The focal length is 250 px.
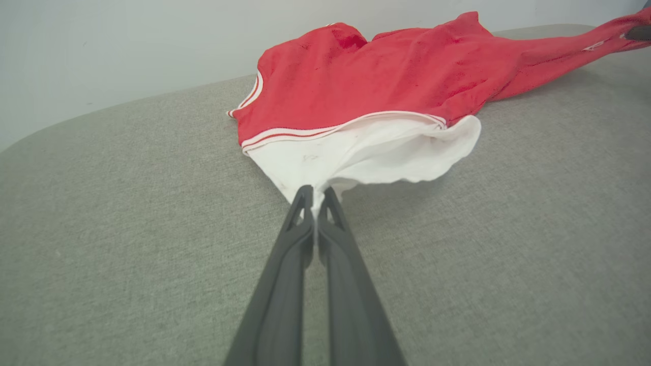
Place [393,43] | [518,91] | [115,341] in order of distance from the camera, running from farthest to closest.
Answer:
[393,43] > [518,91] > [115,341]

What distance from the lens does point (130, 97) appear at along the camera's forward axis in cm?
51.9

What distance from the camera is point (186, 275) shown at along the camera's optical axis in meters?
0.151

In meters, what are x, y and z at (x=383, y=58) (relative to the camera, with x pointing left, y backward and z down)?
(-0.079, -0.332, -0.155)

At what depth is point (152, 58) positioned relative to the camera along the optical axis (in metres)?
0.480

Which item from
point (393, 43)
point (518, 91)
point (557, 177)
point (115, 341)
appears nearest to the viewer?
point (115, 341)

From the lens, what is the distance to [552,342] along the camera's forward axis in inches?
4.82

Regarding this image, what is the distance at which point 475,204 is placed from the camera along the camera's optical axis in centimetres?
17.3

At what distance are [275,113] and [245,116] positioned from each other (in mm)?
31

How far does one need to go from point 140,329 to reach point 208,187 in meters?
0.100

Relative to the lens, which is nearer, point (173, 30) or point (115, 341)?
point (115, 341)

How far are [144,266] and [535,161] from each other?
29.5cm

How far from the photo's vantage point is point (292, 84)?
0.974 ft

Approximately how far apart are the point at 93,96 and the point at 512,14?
1.006 metres

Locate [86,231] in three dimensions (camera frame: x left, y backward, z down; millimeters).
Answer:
(178, -179, 43)

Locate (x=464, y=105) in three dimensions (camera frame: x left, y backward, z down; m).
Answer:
(-0.138, -0.245, -0.069)

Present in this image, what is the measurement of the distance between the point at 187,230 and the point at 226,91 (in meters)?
0.214

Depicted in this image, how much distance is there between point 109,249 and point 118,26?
46.9cm

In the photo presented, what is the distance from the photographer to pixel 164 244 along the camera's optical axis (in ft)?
0.546

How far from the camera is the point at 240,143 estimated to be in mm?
226

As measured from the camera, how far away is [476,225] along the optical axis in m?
0.163

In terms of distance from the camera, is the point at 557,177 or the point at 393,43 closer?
the point at 557,177

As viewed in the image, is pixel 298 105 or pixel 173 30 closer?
pixel 298 105
